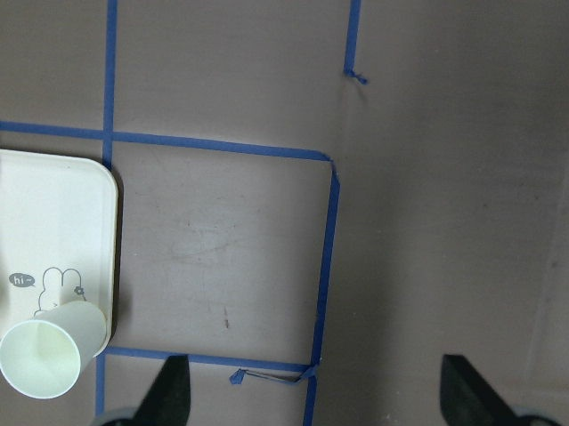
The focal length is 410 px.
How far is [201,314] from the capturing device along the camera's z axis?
45.7cm

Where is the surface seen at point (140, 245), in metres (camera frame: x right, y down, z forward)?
(-0.156, 0.035, 0.448)

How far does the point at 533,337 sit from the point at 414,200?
207mm

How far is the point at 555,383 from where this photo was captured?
46.3 centimetres

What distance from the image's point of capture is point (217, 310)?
1.497 ft

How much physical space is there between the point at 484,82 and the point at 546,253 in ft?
0.637

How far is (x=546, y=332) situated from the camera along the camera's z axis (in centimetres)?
45.4

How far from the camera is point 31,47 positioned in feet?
1.377

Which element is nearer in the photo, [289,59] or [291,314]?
[289,59]

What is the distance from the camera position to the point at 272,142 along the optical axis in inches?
16.91

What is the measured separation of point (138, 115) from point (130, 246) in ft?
0.460

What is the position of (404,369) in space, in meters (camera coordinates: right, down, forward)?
(0.135, 0.176, 0.463)

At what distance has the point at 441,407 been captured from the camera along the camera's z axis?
5.72 inches

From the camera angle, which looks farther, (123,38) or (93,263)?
(93,263)

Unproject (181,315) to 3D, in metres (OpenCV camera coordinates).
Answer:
(-0.114, 0.114, 0.458)

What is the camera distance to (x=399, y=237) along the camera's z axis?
1.448ft

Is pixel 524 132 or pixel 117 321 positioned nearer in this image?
pixel 524 132

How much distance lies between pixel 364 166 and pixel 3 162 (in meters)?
0.380

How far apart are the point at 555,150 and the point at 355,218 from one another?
0.217 meters

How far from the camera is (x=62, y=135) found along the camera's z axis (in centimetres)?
43.2

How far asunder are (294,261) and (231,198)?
0.313ft
